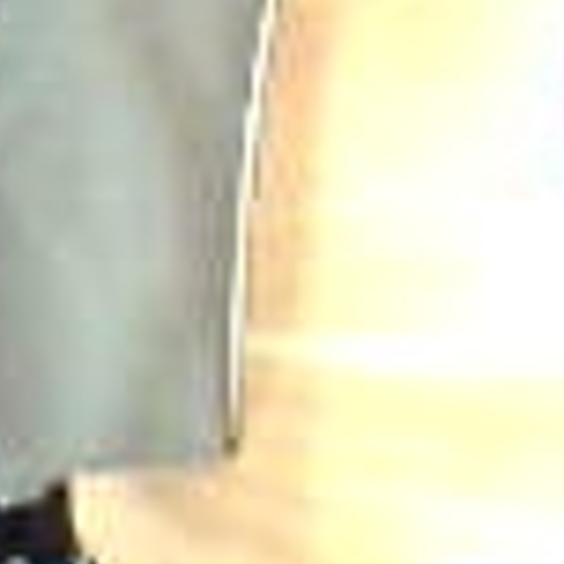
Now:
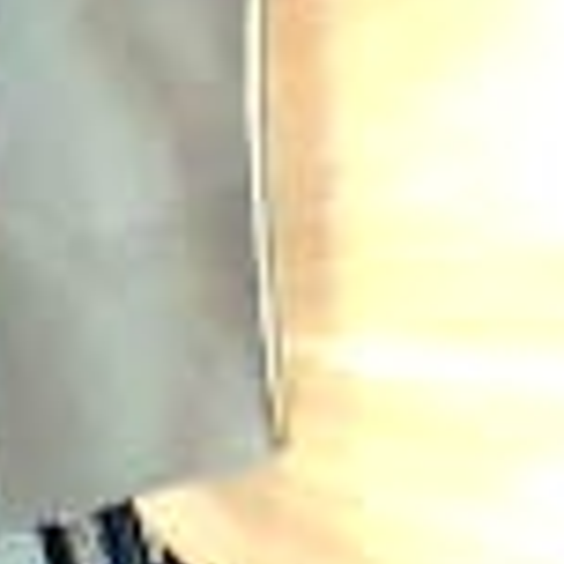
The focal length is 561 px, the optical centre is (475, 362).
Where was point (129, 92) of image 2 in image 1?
[142, 83]
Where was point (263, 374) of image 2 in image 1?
[225, 369]
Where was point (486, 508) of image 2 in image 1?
[438, 495]
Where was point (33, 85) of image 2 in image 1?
[56, 58]
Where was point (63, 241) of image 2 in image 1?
[56, 205]
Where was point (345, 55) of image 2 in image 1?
[345, 75]
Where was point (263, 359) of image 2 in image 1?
[227, 355]
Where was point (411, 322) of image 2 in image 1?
[381, 313]
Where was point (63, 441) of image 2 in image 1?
[23, 393]
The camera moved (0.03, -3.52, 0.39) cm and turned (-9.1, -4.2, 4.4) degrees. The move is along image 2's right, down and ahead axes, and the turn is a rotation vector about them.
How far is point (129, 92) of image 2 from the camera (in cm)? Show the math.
Same point in image 1: (142, 83)
Lens distortion: too large to triangulate
Depth ≈ 20.8 cm
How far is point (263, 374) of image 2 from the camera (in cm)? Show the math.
Same point in image 1: (225, 369)
Lens distortion: too large to triangulate
Depth ≈ 27.0 cm
